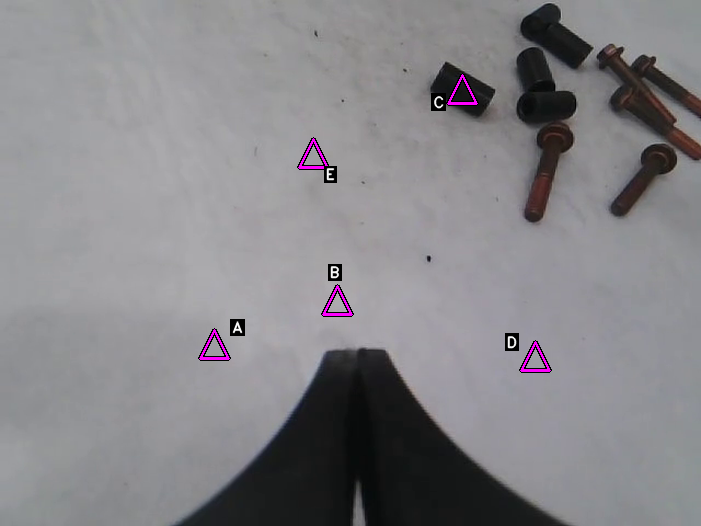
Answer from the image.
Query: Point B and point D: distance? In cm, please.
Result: 8.7 cm
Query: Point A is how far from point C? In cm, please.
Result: 20.2 cm
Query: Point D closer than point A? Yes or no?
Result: no
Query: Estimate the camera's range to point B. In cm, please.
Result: 20.9 cm
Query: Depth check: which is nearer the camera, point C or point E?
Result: point E
